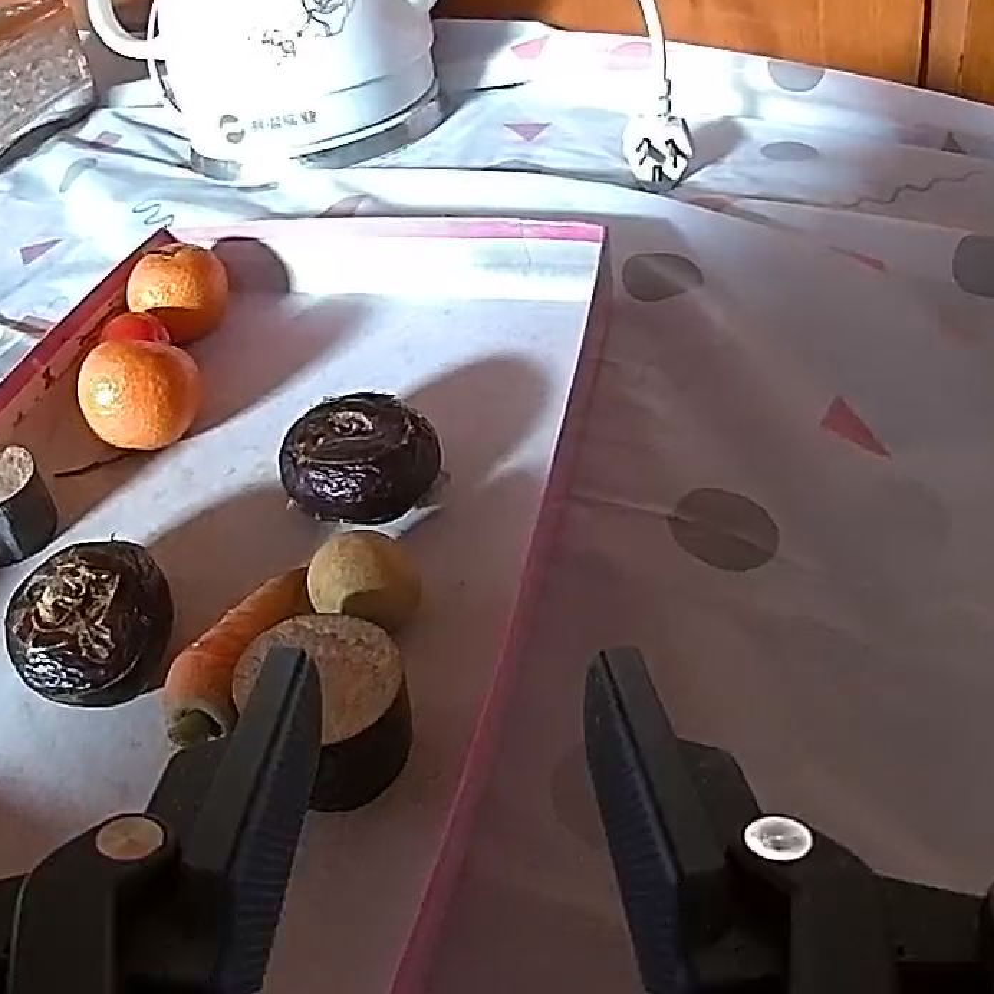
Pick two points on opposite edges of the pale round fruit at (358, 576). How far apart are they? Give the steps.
Actual span: about 2.7 cm
Opposite edges: (309, 565), (421, 590)
Span in the image = sqrt((421 - 309)^2 + (590 - 565)^2) = 115 px
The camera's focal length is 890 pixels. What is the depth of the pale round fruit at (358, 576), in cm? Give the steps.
Depth = focal length * actual span / span in the image = 890 * 2.7 / 115 = 20.9 cm
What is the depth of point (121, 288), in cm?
32.7
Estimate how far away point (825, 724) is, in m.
0.182
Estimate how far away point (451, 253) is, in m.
0.318
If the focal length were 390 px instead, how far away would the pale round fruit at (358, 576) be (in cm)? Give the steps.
Depth = focal length * actual span / span in the image = 390 * 2.7 / 115 = 9.2 cm
